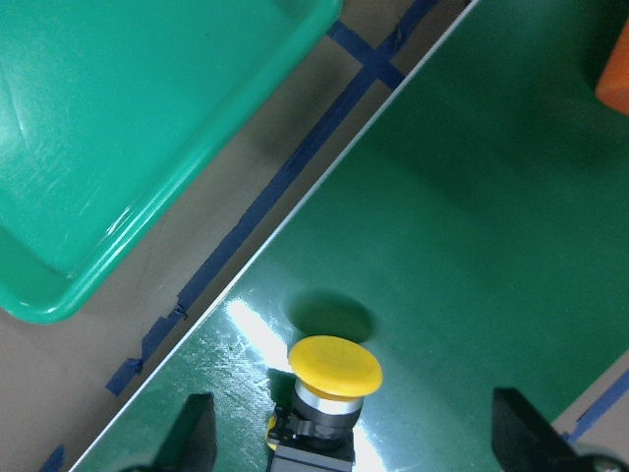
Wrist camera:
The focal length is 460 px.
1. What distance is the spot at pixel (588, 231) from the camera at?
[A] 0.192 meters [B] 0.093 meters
[A] 0.192 meters
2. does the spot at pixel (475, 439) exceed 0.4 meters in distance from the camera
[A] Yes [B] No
[B] No
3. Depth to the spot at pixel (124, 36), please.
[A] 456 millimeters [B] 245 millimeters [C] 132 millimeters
[B] 245 millimeters
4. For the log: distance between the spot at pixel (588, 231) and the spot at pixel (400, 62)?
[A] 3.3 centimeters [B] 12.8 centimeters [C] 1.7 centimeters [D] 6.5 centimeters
[B] 12.8 centimeters
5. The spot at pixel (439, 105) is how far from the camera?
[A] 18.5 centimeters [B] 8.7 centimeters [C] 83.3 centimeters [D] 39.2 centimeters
[A] 18.5 centimeters
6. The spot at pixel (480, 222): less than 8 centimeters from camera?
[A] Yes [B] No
[B] No
